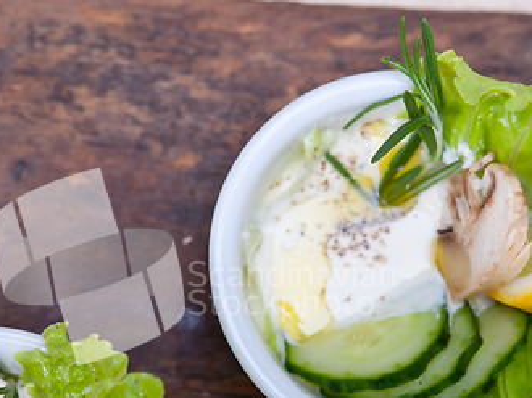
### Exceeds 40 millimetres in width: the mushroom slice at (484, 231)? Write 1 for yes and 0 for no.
0

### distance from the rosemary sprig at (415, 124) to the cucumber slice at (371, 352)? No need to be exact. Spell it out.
fifty-seven millimetres

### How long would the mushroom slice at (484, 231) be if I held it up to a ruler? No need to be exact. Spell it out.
thirty-five millimetres

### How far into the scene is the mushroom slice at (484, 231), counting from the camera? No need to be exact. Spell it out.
two hundred eighty-two millimetres

